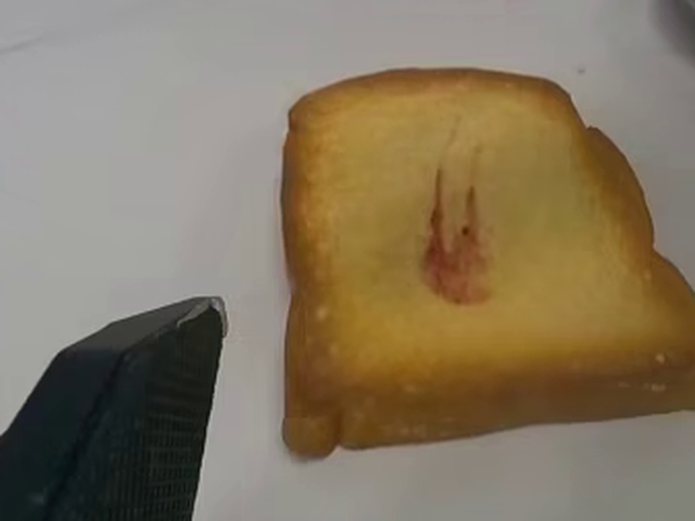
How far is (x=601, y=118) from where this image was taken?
11.96 inches

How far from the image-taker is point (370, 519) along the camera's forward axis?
0.621 ft

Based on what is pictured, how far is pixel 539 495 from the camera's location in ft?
0.638

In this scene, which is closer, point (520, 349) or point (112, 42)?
point (520, 349)

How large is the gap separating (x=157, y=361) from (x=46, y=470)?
1.9 cm

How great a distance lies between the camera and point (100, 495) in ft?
0.226

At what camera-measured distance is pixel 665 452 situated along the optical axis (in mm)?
203

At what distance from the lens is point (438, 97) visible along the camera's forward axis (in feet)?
0.925

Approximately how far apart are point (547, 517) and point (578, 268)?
70mm

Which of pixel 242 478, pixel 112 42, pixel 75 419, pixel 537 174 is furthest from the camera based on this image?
pixel 112 42

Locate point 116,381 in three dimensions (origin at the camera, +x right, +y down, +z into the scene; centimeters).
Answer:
(-2.0, 1.1, 7.4)

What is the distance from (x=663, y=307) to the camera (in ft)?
0.697

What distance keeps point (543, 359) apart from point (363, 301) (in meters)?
0.049

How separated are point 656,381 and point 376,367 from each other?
0.073 meters

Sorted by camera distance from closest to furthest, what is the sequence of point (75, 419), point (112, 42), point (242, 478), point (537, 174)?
point (75, 419), point (242, 478), point (537, 174), point (112, 42)

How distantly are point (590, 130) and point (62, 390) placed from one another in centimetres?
23.0

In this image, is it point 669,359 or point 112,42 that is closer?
point 669,359

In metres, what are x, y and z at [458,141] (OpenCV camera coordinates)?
(0.036, -0.039, 0.264)

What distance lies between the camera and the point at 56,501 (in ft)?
0.207

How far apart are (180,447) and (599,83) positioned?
27.5cm

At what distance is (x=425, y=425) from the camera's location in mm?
200

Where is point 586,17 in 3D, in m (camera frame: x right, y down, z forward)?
(0.106, -0.109, 0.356)

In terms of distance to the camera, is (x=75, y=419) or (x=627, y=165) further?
(x=627, y=165)
